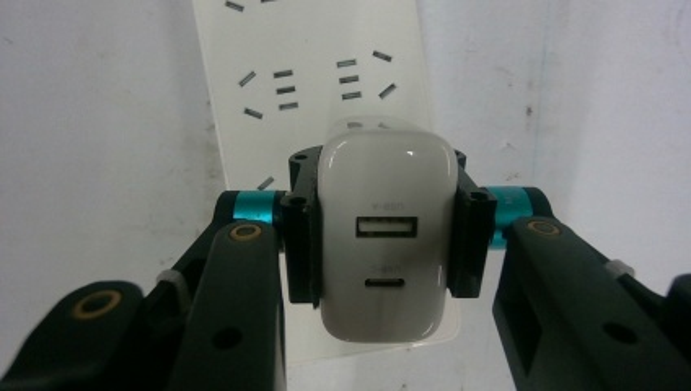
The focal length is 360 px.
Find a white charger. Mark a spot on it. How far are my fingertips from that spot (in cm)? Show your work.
Where the fingertips would meet: pixel (373, 215), depth: about 11.2 cm
White charger: pixel (387, 181), depth: about 8.6 cm
Ahead = object depth - fingertip depth = 8.6 - 11.2 = -2.6 cm
Right of the fingertips: about 0.1 cm
Down from the fingertips: about -1.0 cm
Straight-line distance = sqrt(ahead^2 + right^2 + down^2) = sqrt((-2.6)^2 + 0.1^2 + (-1.0)^2) = 2.8 cm
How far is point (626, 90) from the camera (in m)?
0.168
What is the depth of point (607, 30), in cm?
16.6
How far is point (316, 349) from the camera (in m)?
0.147
